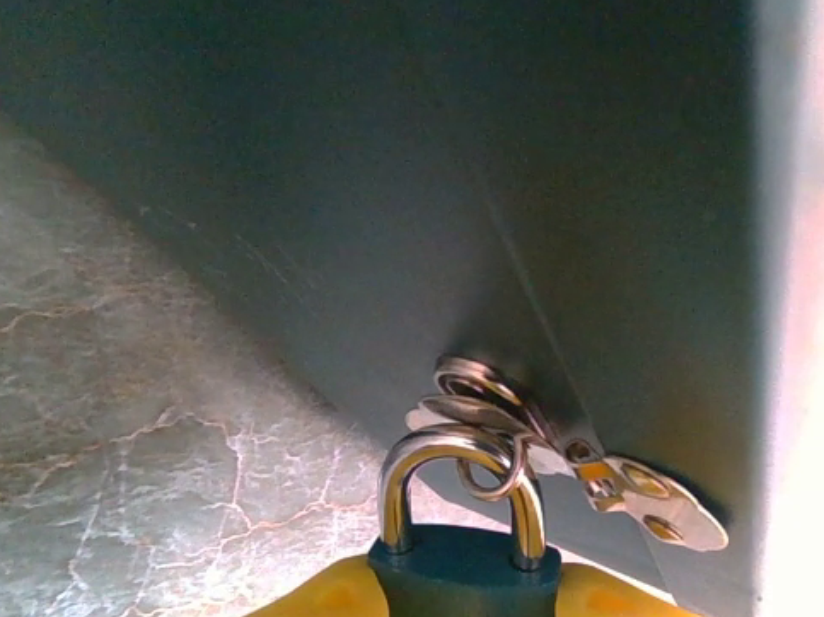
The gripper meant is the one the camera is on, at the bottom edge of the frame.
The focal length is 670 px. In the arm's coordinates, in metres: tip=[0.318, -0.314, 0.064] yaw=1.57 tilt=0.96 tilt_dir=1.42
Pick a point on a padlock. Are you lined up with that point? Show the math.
Padlock: at (470, 592)
Where the gripper would land, going straight down: (240, 467)
Gap right in the image ~ -0.006 m, ignoring height (the point only appears right of the landing spot because of the viewpoint)
Gap up in the image ~ 0.014 m, ignoring height (the point only appears below the landing spot because of the viewpoint)
Image right, in the arm's axes = (cos(yaw), sin(yaw)) = (cos(1.57), sin(1.57)) = (0.001, 1.000)
Image up, in the arm's axes = (-sin(yaw), cos(yaw)) = (-1.000, 0.001)
Move = gap right * image right + gap up * image up = -0.006 * (0.001, 1.000) + 0.014 * (-1.000, 0.001) = (-0.014, -0.006) m
Target = tip + move = (0.318, -0.314) + (-0.014, -0.006) = (0.304, -0.320) m
Length of the move = sqrt((-0.014)**2 + (-0.006)**2) = 0.015 m
Lined up (within 0.02 m)? 0.015 < 0.02, so yes
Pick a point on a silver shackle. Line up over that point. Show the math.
Silver shackle: at (466, 444)
Where the gripper would land, going straight down: (240, 467)
Gap right in the image ~ -0.001 m
Gap up in the image ~ 0.031 m
Image right, in the arm's axes = (cos(yaw), sin(yaw)) = (cos(1.57), sin(1.57)) = (0.001, 1.000)
Image up, in the arm's axes = (-sin(yaw), cos(yaw)) = (-1.000, 0.001)
Move = gap right * image right + gap up * image up = -0.001 * (0.001, 1.000) + 0.031 * (-1.000, 0.001) = (-0.031, -0.001) m
Target = tip + move = (0.318, -0.314) + (-0.031, -0.001) = (0.287, -0.315) m
Length of the move = sqrt((-0.031)**2 + (-0.001)**2) = 0.031 m
Lined up before the move (within 0.02 m)? 0.031 >= 0.02, so no
